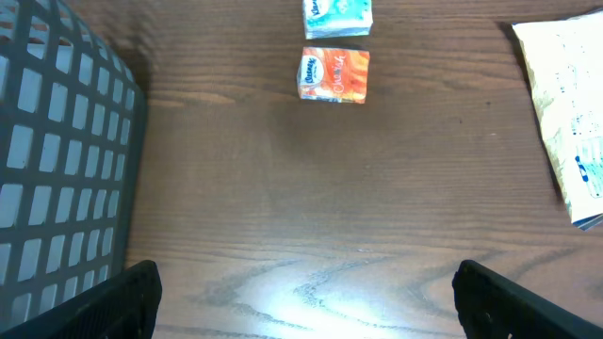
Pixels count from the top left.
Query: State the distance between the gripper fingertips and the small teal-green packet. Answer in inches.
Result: 12.3
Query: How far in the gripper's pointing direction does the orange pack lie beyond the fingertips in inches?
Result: 10.7
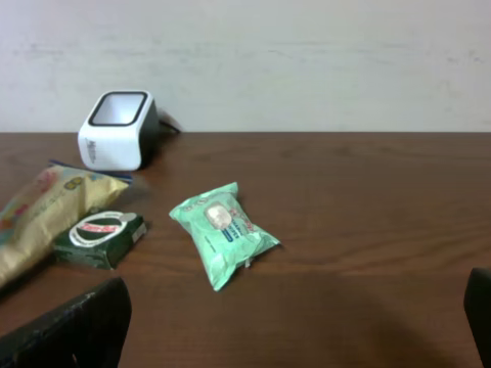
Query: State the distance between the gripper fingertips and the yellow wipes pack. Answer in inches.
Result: 13.1
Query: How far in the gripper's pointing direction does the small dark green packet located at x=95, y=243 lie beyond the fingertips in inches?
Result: 7.5
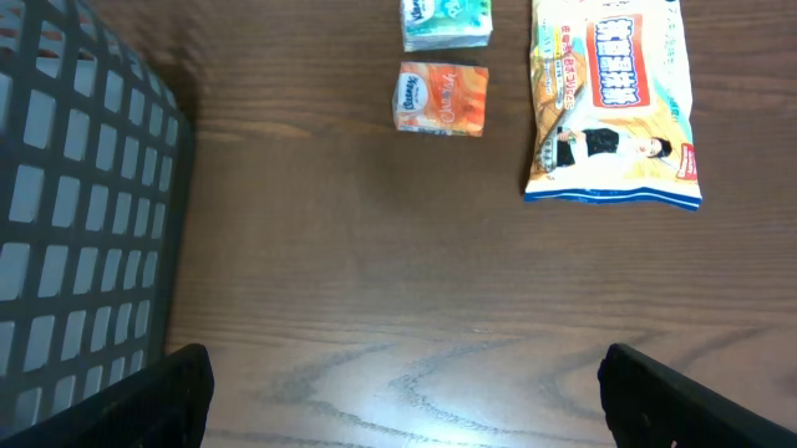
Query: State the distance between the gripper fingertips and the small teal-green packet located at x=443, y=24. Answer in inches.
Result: 12.3
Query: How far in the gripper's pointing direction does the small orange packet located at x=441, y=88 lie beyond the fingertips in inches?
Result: 10.7
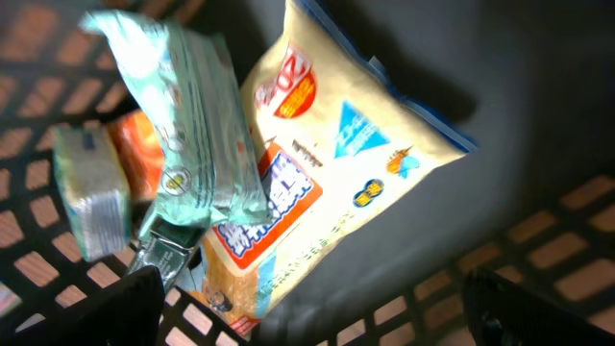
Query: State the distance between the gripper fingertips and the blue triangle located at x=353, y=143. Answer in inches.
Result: 3.7
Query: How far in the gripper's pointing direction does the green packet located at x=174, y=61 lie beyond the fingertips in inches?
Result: 3.0
